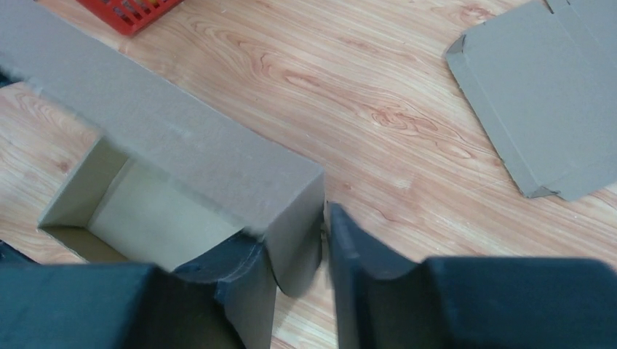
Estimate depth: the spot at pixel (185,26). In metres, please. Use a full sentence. From the lens, the spot at pixel (185,26) is about 0.440 m away.
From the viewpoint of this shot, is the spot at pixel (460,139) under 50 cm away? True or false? true
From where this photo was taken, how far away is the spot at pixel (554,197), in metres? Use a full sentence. Looking through the camera, the spot at pixel (554,197) is about 0.363 m away.
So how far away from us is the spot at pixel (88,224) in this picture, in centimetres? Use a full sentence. Looking through the camera, the spot at pixel (88,224) is about 39.1 cm away.
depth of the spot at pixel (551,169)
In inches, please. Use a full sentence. The spot at pixel (551,169) lies at roughly 14.4 in from the camera.
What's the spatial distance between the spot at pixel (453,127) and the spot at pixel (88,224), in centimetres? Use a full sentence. The spot at pixel (88,224) lies at a distance from the spot at pixel (453,127) of about 47.5 cm.
